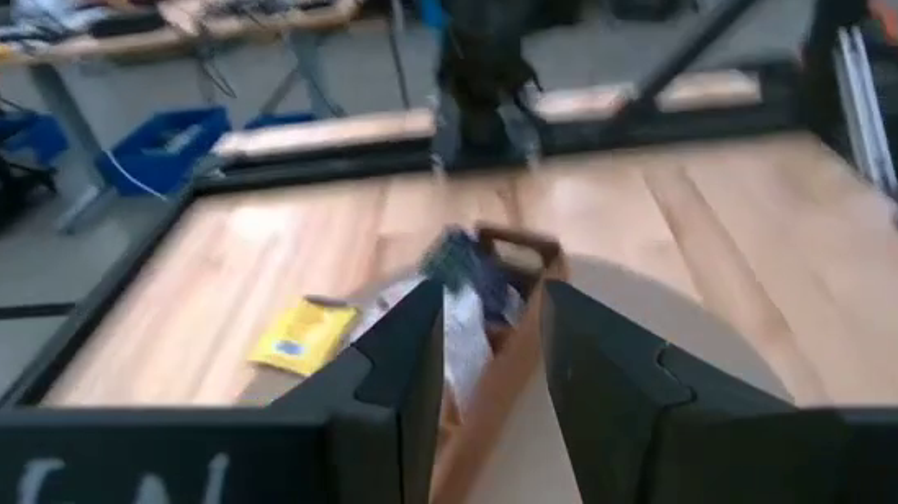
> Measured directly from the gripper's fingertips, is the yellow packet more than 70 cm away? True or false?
False
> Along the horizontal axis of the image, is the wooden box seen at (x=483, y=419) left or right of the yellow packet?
right
